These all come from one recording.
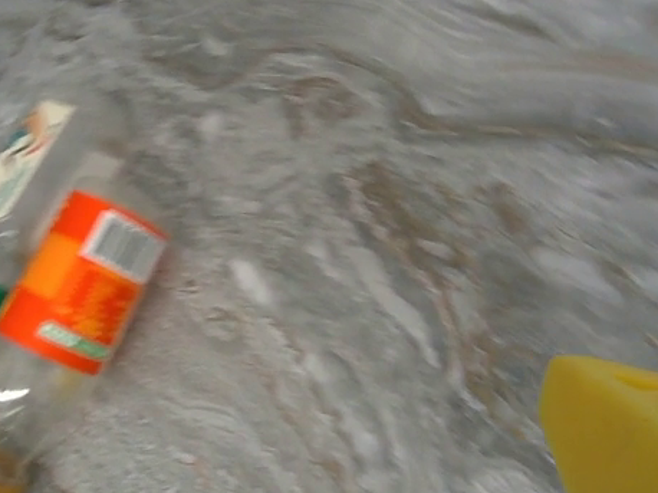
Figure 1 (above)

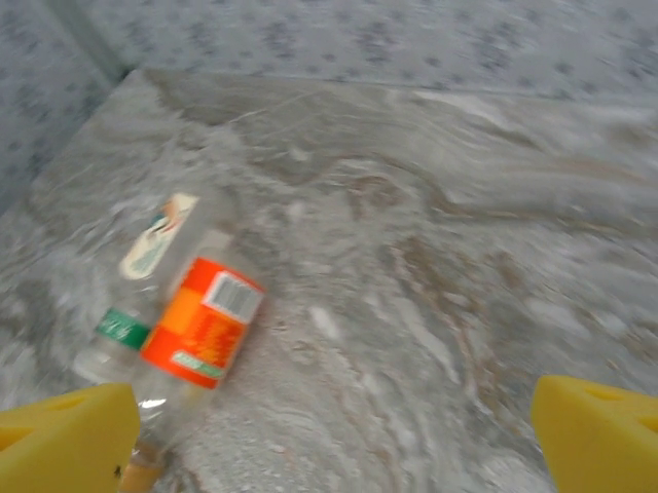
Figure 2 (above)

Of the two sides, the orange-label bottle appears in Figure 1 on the left.
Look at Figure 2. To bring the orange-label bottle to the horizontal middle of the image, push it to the right.
